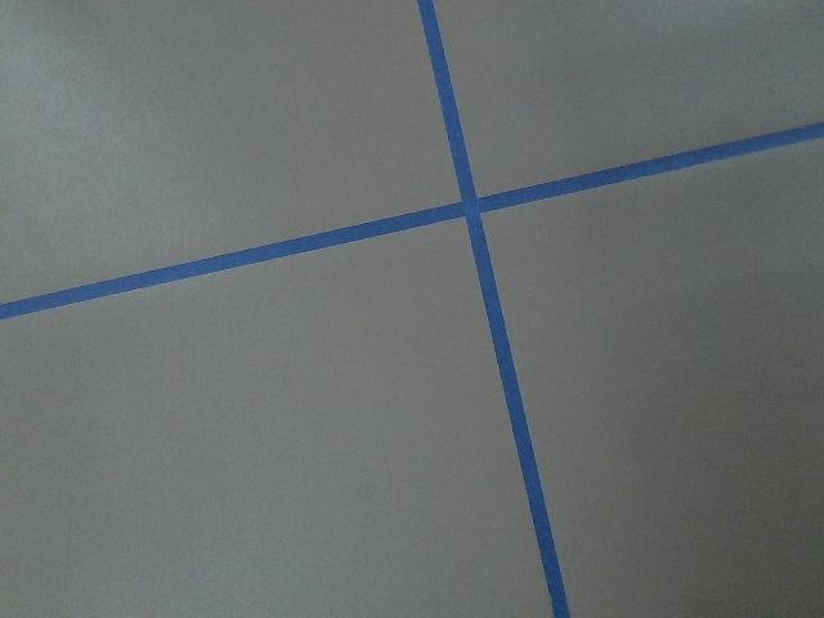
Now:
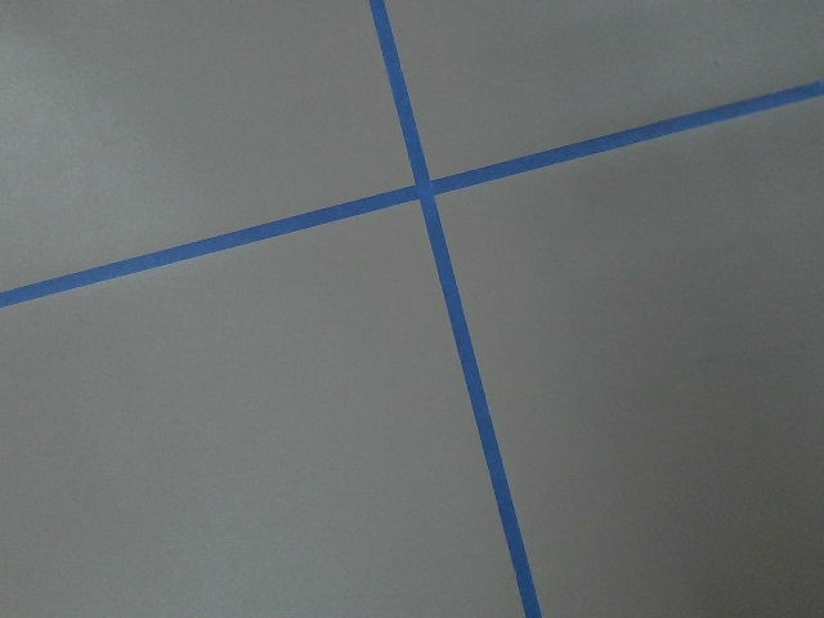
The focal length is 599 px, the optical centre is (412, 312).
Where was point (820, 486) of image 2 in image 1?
out of view
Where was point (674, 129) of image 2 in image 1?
[727, 154]
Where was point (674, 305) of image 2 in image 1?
[721, 334]
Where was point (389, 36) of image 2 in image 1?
[440, 50]
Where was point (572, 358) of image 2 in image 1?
[615, 384]
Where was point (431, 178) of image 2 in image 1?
[478, 195]
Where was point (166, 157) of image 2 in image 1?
[209, 165]
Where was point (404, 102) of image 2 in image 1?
[453, 117]
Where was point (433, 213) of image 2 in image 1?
[478, 230]
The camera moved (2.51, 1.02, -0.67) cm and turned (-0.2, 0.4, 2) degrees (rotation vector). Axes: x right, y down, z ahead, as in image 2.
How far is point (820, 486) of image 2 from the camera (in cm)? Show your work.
Same point in image 1: out of view, so can't triangulate
Depth ~ 38.2 cm
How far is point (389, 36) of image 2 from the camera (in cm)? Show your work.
Same point in image 1: (440, 50)
Lens distortion: small
Corrected for the turn = (440, 50) rotated by (0.2, -0.4, -2) degrees = (427, 47)
Shift in x = 427 - 389 = 38 px
Pixels from centre = 427 - 412 = 15 px
Depth = (focal length * move right - pixels from centre * move ahead) / shift = (599 * 2.51 - 15 * (-0.67)) / 38 = (1503.49 - (-10.05)) / 38 = 1513.54 / 38 = 39.8 cm
